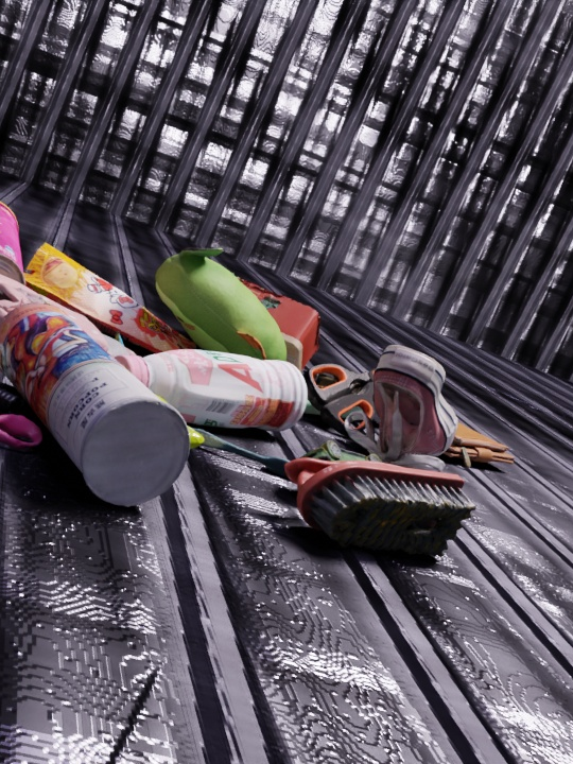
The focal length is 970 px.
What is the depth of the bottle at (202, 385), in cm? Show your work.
Opposite edges: (118, 359), (305, 379)
True span parallel to the image plane ~ 16.7 cm
Span in pixels = sqrt((305 - 118)**2 + (379 - 359)**2) = 188 px
Distance from the camera = focal length * true span / span in pixels = 970 * 16.7 / 188 = 86.2 cm
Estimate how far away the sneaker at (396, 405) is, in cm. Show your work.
Opposite edges: (425, 354), (386, 462)
True span parallel to the image plane ~ 11.6 cm
Span in pixels = sqrt((425 - 386)**2 + (462 - 354)**2) = 115 px
Distance from the camera = focal length * true span / span in pixels = 970 * 11.6 / 115 = 97.8 cm
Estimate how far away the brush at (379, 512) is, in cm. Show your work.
Opposite edges: (296, 497), (470, 516)
True span parallel to the image plane ~ 12.8 cm
Span in pixels = sqrt((470 - 296)**2 + (516 - 497)**2) = 175 px
Distance from the camera = focal length * true span / span in pixels = 970 * 12.8 / 175 = 70.9 cm
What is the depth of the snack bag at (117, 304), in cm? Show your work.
Opposite edges: (36, 250), (190, 348)
True span parallel to the image plane ~ 20.3 cm
Span in pixels = sqrt((190 - 36)**2 + (348 - 250)**2) = 183 px
Distance from the camera = focal length * true span / span in pixels = 970 * 20.3 / 183 = 107.6 cm
